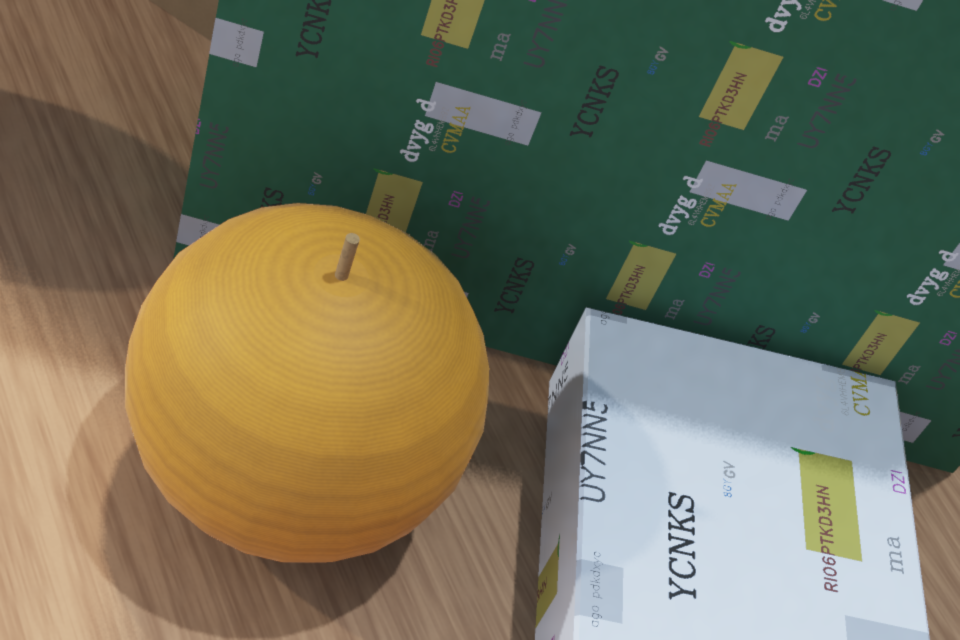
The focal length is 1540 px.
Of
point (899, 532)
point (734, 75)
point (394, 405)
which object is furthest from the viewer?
point (899, 532)

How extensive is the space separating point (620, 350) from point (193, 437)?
0.103 meters

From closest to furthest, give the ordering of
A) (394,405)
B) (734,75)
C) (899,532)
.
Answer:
(394,405) → (734,75) → (899,532)

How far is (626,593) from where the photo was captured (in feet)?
0.971

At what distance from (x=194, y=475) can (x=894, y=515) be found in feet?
0.485

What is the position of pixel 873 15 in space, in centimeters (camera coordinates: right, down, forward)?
(7.2, -5.6, 28.2)

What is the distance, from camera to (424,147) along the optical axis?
0.319m

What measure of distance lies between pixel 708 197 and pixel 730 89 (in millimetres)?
29

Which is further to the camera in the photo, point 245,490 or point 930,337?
point 930,337

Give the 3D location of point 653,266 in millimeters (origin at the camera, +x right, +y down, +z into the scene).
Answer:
(38, -12, 337)

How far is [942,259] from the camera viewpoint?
1.067 feet

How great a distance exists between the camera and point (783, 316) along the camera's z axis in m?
0.344

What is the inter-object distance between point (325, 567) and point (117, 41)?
0.159 m

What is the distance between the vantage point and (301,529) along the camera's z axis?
0.279 m

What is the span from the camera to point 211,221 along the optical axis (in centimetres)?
34.3

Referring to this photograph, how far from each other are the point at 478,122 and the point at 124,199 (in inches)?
3.89

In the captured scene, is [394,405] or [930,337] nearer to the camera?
[394,405]

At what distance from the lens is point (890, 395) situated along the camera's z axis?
34.9cm

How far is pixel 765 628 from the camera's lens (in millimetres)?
299

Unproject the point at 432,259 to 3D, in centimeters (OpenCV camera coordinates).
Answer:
(-0.9, -1.2, 29.7)

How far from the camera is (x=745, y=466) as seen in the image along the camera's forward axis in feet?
1.063

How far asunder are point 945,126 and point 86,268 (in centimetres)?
18.7

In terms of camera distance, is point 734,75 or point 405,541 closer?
point 734,75
